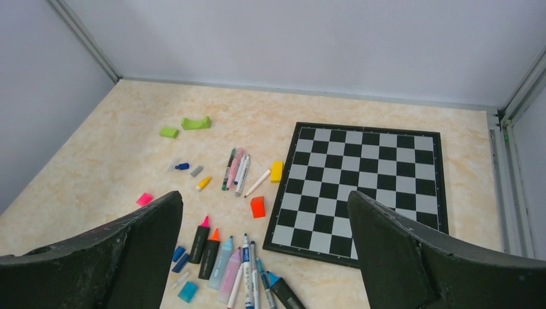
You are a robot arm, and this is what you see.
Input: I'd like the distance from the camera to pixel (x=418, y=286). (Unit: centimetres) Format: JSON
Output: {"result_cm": 7.9}
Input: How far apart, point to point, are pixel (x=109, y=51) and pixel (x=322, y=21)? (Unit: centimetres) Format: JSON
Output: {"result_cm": 72.8}
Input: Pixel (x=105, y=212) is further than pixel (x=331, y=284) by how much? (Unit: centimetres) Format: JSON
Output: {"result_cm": 17.7}
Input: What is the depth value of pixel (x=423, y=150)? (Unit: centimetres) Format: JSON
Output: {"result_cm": 57.9}
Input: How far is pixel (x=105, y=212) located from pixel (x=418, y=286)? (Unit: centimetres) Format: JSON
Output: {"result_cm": 73.8}
